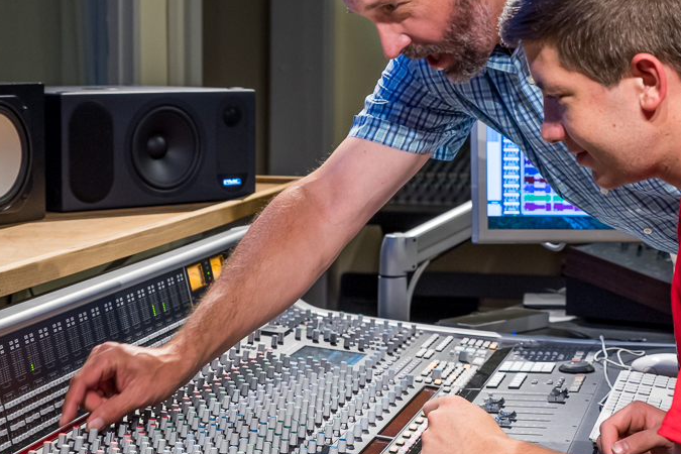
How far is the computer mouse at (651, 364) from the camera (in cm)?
150.7
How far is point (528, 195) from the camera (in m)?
2.10
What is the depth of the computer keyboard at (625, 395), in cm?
136.4
